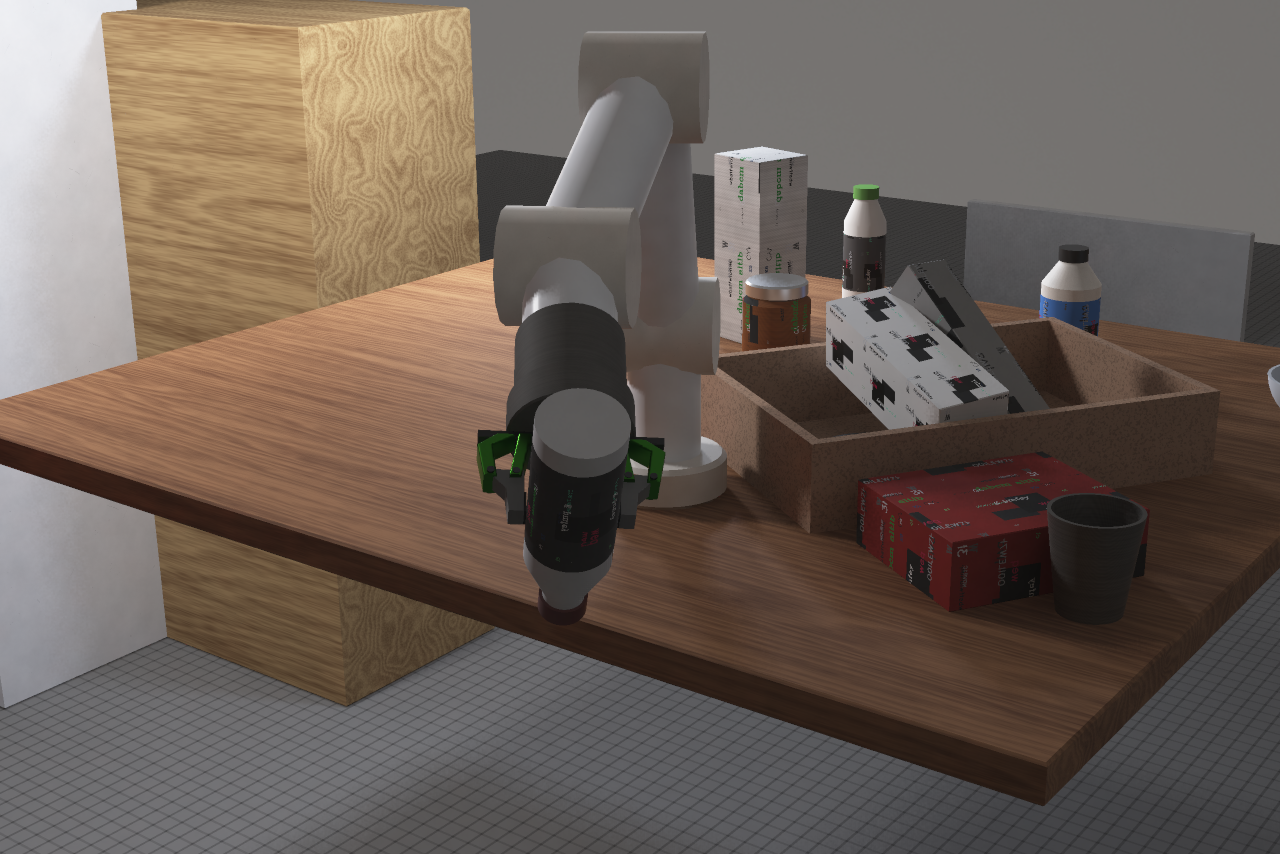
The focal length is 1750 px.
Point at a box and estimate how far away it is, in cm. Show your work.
Location: (757, 223)
Edges: (714, 244), (805, 246)
Apparent span = √((805 - 714)² + (246 - 244)²) = 91 px
Physical span ≈ 9.9 cm
Depth = focal length × physical span / apparent span = 1750 × 9.9 / 91 = 190.4 cm
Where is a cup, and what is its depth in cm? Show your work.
Location: (1093, 554)
Edges: (1097, 493), (1097, 624)
Apparent span = 624 - 493 = 131 px
Physical span ≈ 9.5 cm
Depth = focal length × physical span / apparent span = 1750 × 9.5 / 131 = 126.9 cm
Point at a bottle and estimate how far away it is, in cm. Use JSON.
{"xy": [864, 243], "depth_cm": 203.6}
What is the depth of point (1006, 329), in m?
1.69
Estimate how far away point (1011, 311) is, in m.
2.02
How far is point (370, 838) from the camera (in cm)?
245.1
